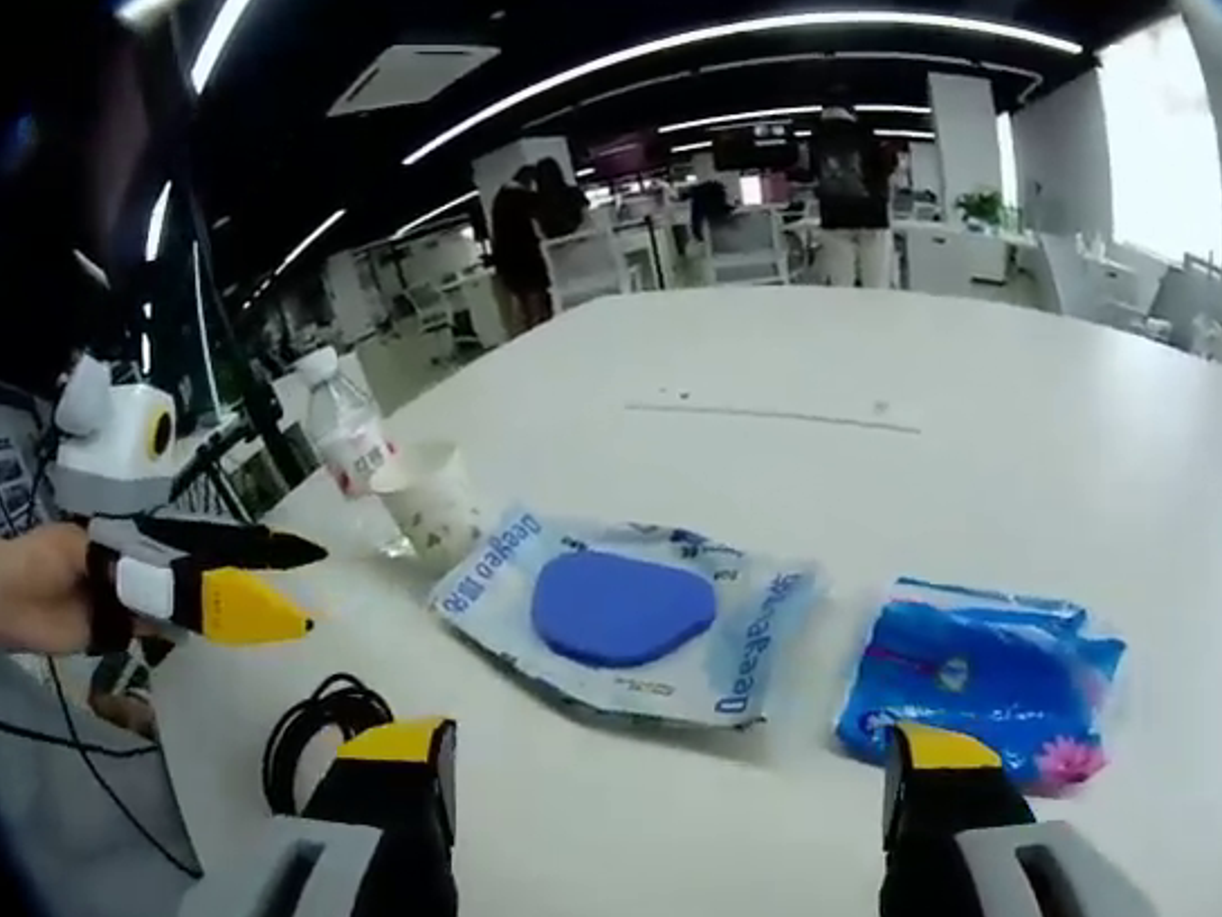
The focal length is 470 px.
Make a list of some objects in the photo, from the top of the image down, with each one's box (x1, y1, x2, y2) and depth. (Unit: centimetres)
- green potted plant: [955, 189, 1002, 229]; 209.8 cm
- white office chair: [703, 207, 791, 285]; 234.6 cm
- white office chair: [896, 225, 973, 297]; 217.4 cm
- white office chair: [544, 227, 631, 312]; 260.9 cm
- white office chair: [404, 281, 454, 362]; 413.0 cm
- clear plastic bottle: [297, 346, 411, 557]; 28.8 cm
- paper cup: [373, 443, 483, 575]; 27.7 cm
- white blue plastic packet: [429, 506, 815, 728]; 20.3 cm
- blue oval object: [532, 551, 717, 668]; 25.5 cm
- white blue plastic packet: [836, 578, 1125, 796]; 15.8 cm
- black cable coil: [263, 672, 393, 816]; 22.4 cm

